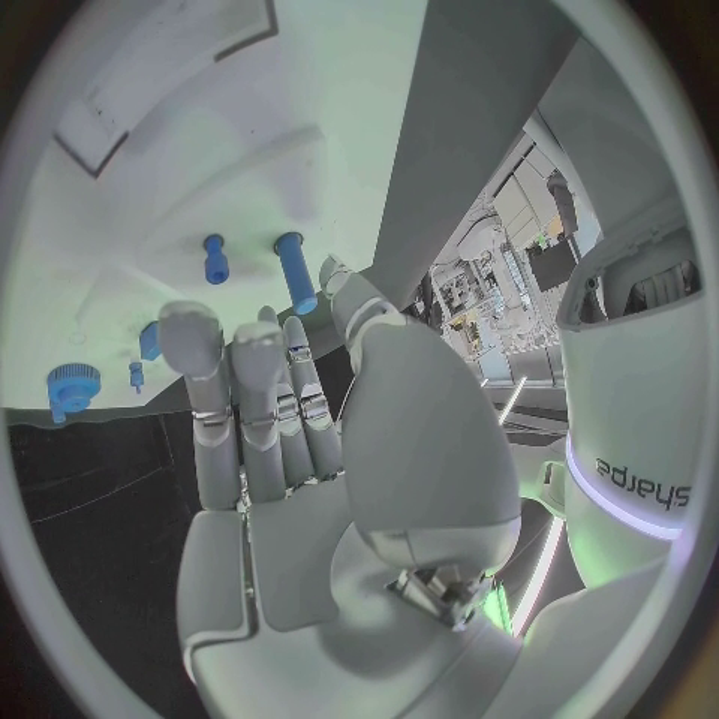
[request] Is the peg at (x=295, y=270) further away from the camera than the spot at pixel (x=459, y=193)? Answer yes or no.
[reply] No.
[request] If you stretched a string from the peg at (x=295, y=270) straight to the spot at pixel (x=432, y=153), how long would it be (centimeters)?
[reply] 12.5 centimetres.
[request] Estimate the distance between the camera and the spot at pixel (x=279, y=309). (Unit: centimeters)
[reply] 21.6 centimetres.
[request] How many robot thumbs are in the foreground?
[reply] Just one
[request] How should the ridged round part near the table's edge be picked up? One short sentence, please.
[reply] Grip it gently by its ridged rim and lift it inward, away from the table's edge.
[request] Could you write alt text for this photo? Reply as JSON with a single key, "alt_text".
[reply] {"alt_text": "A grey robotic hand reaches toward small blue parts on a pale tabletop, seen through a round wide-angle lens."}
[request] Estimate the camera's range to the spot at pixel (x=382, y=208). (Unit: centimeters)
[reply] 15.5 centimetres.
